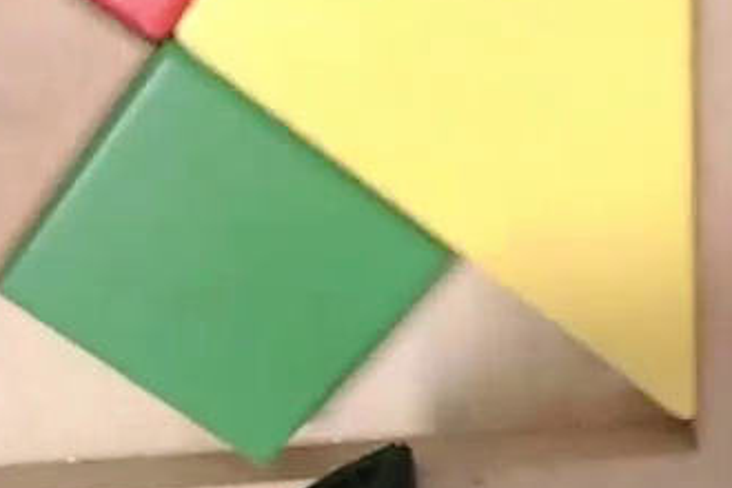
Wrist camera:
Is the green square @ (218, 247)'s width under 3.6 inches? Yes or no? Yes
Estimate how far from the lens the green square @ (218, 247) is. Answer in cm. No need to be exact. Approx. 11 centimetres
